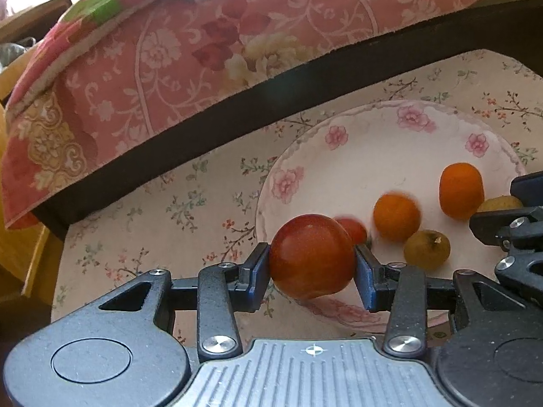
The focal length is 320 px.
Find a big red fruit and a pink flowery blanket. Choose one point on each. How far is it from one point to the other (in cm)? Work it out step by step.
Big red fruit: pixel (313, 256), depth ≈ 13.0 cm
Pink flowery blanket: pixel (273, 7), depth ≈ 26.4 cm
Offset in the image plane ≈ 19.6 cm
Depth offset = 26.4 - 13.0 = 13.4 cm
Total distance = √(offset in the image plane² + depth offset²) = √(19.6² + 13.4²) = 23.7 cm
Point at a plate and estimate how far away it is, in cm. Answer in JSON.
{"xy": [382, 146], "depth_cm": 25.1}
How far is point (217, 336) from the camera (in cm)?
6.2
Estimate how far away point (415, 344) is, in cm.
5.7
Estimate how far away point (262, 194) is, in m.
0.221
